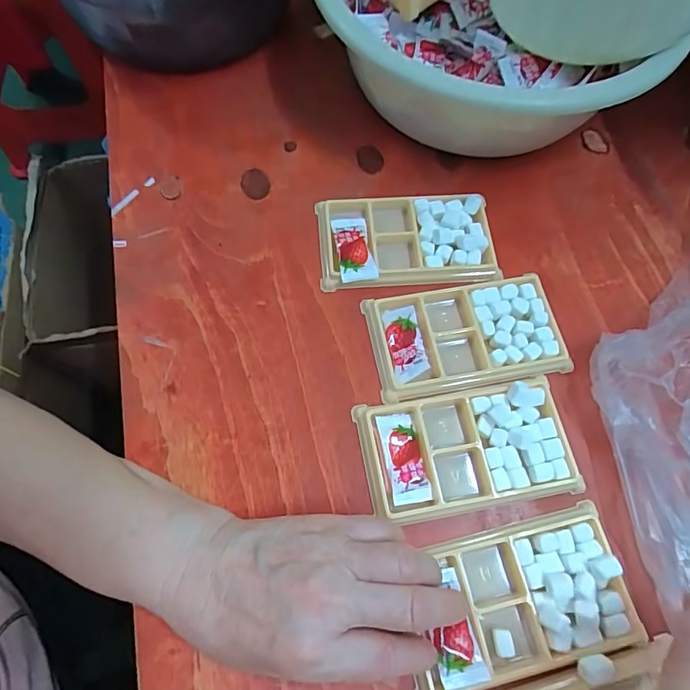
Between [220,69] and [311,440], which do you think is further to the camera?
[220,69]

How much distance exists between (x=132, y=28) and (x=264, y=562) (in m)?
0.407

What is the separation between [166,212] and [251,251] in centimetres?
8.0

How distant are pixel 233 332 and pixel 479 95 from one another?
23.4cm

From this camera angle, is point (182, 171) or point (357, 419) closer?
point (357, 419)

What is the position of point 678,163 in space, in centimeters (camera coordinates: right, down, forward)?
(29.7, -16.2, 41.2)

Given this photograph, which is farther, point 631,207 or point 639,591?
point 631,207

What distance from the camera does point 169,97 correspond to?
0.422 m

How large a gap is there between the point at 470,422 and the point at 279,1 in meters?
0.384

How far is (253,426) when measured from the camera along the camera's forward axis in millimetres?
312

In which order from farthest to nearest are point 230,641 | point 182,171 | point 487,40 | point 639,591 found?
point 182,171, point 487,40, point 639,591, point 230,641

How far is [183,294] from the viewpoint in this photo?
0.346 metres

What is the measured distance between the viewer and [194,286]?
1.149ft

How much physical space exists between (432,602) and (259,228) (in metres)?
0.285

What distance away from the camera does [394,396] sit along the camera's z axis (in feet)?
1.041

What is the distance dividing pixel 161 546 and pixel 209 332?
0.479ft

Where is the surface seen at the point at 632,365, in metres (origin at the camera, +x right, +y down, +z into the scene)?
(0.179, 0.013, 0.288)

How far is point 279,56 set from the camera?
1.426 ft

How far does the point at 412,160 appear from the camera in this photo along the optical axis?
1.298 ft

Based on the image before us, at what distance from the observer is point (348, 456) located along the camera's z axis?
30.6 cm

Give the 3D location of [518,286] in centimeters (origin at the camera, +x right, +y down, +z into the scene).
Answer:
(13.0, -4.4, 34.5)

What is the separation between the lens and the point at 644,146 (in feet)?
1.364

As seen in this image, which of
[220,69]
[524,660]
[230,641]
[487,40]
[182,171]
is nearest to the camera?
[230,641]
